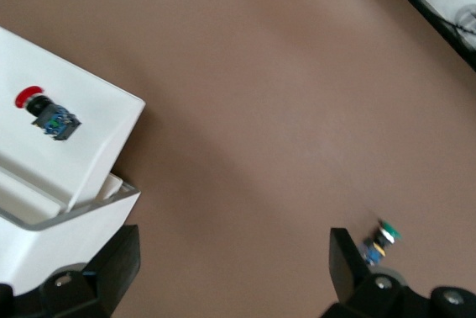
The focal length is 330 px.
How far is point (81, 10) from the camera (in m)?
0.62
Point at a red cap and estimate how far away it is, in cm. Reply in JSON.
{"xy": [24, 95], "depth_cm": 43.3}
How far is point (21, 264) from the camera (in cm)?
34.2
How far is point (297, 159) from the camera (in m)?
0.59
